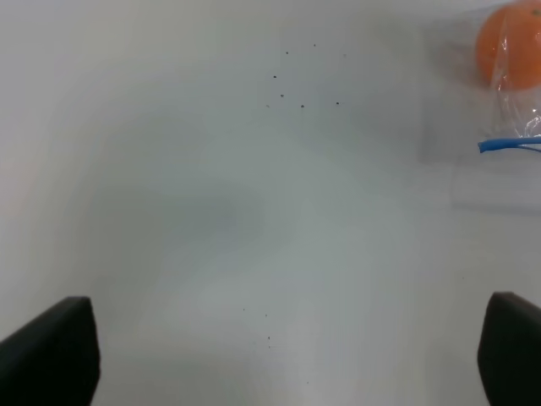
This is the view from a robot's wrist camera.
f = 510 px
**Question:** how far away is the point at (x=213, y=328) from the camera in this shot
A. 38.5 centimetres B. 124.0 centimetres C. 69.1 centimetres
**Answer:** A

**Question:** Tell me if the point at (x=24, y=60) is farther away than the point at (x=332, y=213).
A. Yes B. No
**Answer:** A

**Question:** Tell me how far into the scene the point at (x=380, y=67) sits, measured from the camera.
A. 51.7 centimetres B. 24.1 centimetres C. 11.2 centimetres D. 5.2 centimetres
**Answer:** A

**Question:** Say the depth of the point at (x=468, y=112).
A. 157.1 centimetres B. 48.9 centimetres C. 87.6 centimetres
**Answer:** B

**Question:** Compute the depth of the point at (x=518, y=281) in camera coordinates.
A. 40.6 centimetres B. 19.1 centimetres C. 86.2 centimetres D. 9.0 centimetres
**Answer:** A

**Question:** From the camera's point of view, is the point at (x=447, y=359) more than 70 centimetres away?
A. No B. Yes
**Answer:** A

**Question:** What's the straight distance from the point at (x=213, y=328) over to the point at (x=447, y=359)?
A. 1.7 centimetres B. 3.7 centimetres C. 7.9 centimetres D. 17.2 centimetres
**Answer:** D

